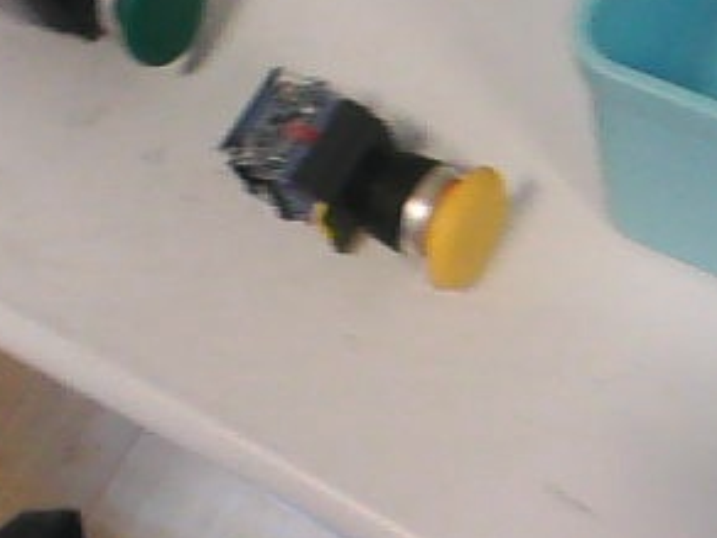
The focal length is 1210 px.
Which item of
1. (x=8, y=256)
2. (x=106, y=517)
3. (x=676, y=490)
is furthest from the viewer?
(x=106, y=517)

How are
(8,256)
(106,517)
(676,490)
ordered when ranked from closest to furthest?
(676,490) < (8,256) < (106,517)

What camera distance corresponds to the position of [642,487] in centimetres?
32.9

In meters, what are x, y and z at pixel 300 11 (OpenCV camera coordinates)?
(-0.019, -0.085, 0.406)

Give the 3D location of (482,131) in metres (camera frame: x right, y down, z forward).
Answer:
(0.039, -0.043, 0.380)

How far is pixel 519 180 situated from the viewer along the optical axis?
0.371 m

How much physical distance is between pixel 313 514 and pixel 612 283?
111 mm

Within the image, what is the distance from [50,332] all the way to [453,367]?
4.82 inches

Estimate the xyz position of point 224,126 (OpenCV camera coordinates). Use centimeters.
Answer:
(-4.3, -4.6, 39.3)

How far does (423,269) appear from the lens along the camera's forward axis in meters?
0.363

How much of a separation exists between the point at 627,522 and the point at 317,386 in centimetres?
9.6

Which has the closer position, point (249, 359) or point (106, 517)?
point (249, 359)

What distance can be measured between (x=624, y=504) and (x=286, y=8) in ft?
0.645

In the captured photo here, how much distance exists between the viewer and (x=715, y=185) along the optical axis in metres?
0.291

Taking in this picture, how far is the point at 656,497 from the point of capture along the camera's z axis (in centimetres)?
32.8

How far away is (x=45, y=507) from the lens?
115.9 cm

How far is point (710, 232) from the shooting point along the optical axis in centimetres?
31.8

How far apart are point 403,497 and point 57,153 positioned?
0.159m

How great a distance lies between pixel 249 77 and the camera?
0.399 metres

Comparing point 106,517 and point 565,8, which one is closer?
point 565,8

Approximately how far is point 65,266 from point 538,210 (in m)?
0.147

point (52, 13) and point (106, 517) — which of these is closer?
point (52, 13)

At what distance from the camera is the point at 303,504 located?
13.68 inches
